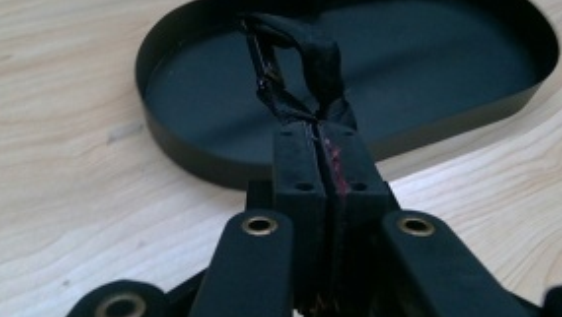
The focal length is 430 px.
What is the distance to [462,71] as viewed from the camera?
31.3 centimetres

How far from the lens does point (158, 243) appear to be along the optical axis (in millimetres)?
221

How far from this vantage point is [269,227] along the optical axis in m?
0.07

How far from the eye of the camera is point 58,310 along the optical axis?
19.8 cm

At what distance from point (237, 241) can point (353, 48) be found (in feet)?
0.90

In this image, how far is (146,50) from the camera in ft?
0.88

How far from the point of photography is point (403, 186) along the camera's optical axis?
25.4cm

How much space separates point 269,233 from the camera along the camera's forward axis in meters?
0.07

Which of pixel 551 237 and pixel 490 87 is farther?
pixel 490 87

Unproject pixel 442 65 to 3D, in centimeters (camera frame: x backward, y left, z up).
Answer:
(-31.4, -11.9, 6.8)

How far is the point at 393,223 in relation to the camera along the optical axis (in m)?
0.07

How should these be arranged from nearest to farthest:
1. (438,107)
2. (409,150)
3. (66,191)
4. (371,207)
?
(371,207) < (66,191) < (409,150) < (438,107)

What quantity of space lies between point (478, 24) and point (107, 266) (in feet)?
1.07

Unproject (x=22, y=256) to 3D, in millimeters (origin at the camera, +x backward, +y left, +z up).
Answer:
(-210, 128, -49)

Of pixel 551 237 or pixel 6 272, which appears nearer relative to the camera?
pixel 6 272

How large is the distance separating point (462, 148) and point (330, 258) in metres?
0.22

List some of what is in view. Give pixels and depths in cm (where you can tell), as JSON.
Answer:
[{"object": "black oval tray", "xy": [178, 142], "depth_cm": 22.7}, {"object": "short black strap", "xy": [300, 60]}]

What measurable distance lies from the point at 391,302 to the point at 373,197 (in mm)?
18
